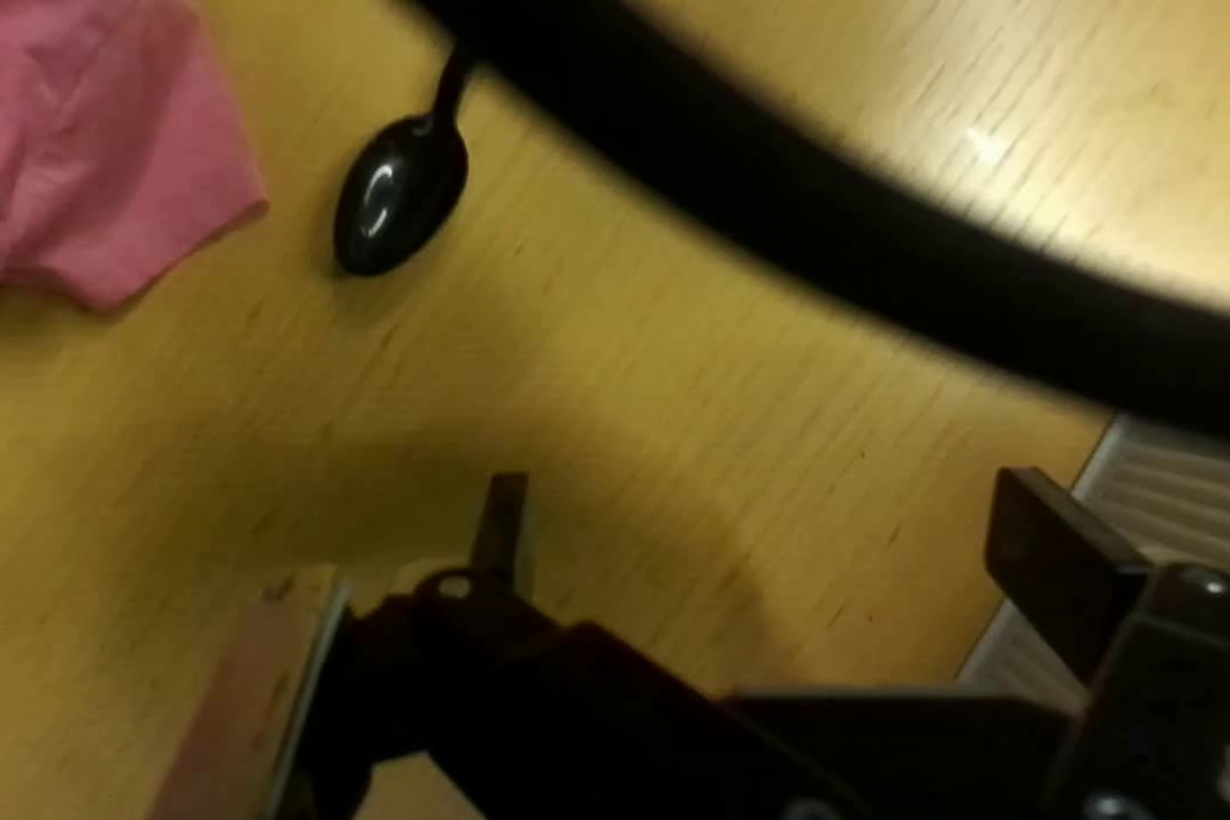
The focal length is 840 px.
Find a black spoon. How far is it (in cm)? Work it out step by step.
Pixel: (407, 173)
Edges: (376, 133), (456, 206)
Size in pixels = √((456 − 376)² + (206 − 133)²) = 108 px
Real size ≈ 3.4 cm
Depth = focal length × real size / size in pixels = 840 × 3.4 / 108 = 26.4 cm
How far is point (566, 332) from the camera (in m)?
0.28
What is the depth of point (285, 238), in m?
0.28
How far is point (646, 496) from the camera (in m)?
0.28
